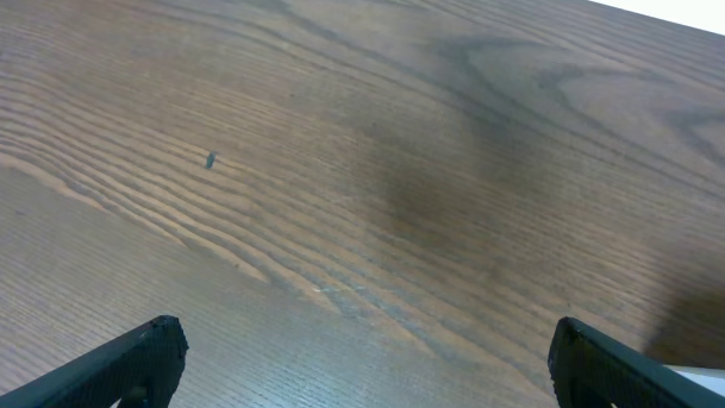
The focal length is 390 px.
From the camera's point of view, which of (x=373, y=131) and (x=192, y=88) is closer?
(x=373, y=131)

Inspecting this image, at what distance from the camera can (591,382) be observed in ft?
0.264

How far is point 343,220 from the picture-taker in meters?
0.310

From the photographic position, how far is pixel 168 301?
29.7cm

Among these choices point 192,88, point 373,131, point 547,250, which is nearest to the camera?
point 547,250

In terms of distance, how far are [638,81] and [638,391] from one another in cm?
36.0

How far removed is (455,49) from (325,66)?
0.120 meters

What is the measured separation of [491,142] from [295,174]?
6.53 inches

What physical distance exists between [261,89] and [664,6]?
0.371 m

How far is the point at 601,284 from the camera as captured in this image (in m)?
0.286

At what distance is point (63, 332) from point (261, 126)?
8.76 inches

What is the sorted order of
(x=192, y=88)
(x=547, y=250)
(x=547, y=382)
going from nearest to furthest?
1. (x=547, y=382)
2. (x=547, y=250)
3. (x=192, y=88)

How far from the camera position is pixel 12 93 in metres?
0.361

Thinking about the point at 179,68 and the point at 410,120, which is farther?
the point at 179,68

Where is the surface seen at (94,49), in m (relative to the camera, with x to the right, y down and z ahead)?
(-0.262, -0.151, 0.372)

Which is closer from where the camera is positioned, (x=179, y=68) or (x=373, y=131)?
(x=373, y=131)

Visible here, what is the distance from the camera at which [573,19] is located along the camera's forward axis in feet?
1.174

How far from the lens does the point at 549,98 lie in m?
0.334

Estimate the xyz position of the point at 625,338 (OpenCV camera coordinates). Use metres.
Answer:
(0.188, 0.096, 0.275)

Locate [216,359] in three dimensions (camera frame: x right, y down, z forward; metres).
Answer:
(-0.107, 0.114, 0.282)

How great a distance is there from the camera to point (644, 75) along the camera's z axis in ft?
1.105

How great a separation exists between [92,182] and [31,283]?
0.091m

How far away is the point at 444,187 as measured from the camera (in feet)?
1.032
